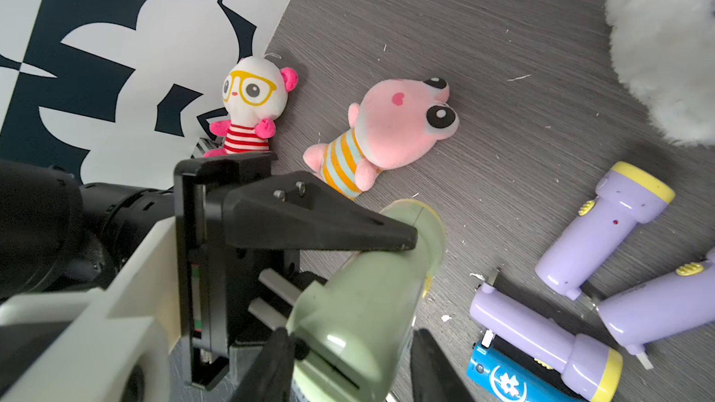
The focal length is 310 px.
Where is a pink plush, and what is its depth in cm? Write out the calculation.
Location: (404, 118)
Opposite edges: (362, 102), (405, 164)
Apparent span = sqrt((405 - 362)^2 + (164 - 102)^2) = 75 px
Real span ≈ 8.3 cm
Depth = focal length * real span / apparent span = 310 * 8.3 / 75 = 34.3 cm
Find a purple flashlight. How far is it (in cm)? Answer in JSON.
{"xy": [587, 362], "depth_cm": 25.9}
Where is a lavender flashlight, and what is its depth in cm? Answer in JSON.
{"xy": [633, 198], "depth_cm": 25.2}
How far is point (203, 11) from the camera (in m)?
0.557
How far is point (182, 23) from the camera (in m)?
0.548
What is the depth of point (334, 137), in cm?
48.7
